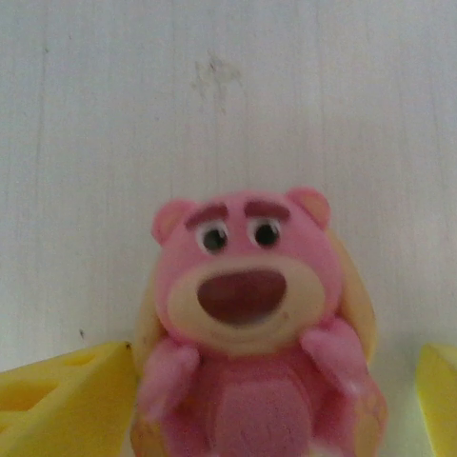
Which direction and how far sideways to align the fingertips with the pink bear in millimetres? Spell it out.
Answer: Four millimetres left.
